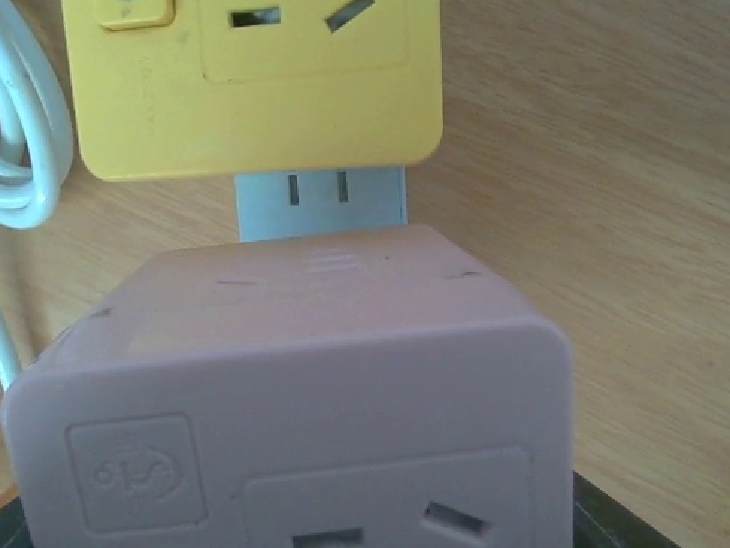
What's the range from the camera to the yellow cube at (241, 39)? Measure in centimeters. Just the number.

8.7

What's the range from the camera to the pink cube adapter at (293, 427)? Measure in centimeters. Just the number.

5.9

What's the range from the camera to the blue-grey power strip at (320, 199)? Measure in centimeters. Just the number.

14.9

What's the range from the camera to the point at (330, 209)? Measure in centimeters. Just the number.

15.0

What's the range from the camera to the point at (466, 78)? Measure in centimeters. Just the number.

16.7

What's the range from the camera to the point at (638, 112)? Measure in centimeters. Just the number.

16.6

